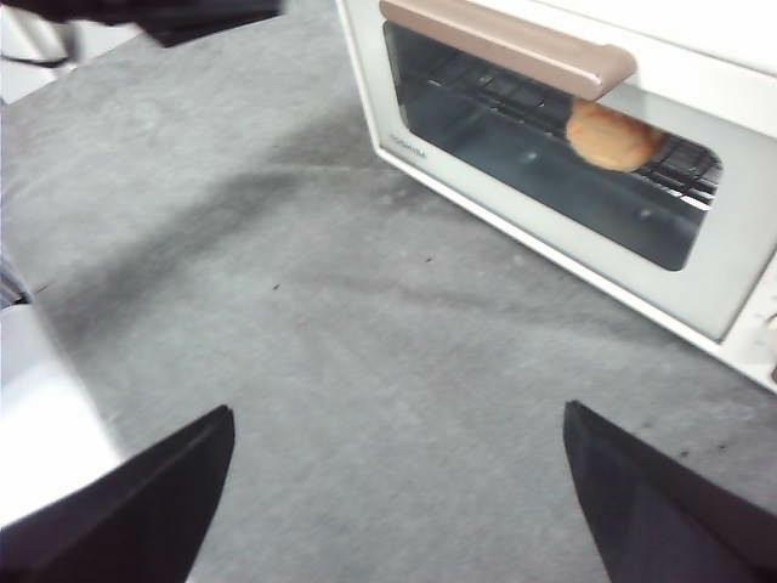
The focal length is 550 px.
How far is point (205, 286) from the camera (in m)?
0.448
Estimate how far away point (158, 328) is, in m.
0.431
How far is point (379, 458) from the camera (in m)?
0.340
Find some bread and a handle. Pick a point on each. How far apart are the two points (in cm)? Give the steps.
Bread: at (611, 140), depth: about 29.8 cm
Handle: at (580, 67), depth: about 22.3 cm
Gap across the image: about 4.2 cm
Depth gap = 29.8 - 22.3 = 7.5 cm
Distance = sqrt(gap across the image^2 + depth gap^2) = sqrt(4.2^2 + 7.5^2) = 8.6 cm
